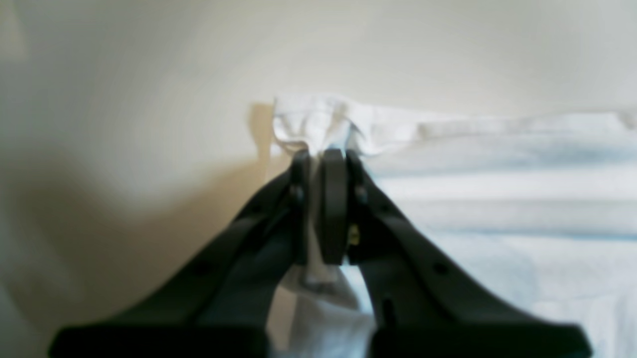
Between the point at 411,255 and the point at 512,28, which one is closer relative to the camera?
the point at 411,255

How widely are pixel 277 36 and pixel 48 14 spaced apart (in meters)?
0.155

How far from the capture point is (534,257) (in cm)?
13.2

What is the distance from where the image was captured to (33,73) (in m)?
0.164

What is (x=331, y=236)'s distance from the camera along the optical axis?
0.097 metres

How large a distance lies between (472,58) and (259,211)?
0.128m

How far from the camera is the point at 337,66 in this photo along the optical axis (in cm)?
13.6

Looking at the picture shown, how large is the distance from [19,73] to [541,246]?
1.044 feet

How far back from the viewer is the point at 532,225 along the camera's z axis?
0.130 m

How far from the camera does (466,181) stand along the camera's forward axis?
5.15 inches

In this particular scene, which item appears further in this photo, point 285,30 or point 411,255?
point 285,30

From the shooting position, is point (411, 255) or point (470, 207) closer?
point (411, 255)

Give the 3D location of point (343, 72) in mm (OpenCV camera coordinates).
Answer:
(10, -55, 137)

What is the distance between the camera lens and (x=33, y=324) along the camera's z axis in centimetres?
15.9

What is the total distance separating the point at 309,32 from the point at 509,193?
12.6 cm

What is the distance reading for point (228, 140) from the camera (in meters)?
0.136

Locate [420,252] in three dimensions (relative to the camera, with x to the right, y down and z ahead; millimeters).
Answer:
(24, 18, 68)

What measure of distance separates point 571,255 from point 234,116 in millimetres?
178

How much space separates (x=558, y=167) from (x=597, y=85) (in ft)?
0.143

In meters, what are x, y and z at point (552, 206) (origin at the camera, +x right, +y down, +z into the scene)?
(0.110, 0.012, 0.129)

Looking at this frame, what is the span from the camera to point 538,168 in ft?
0.424
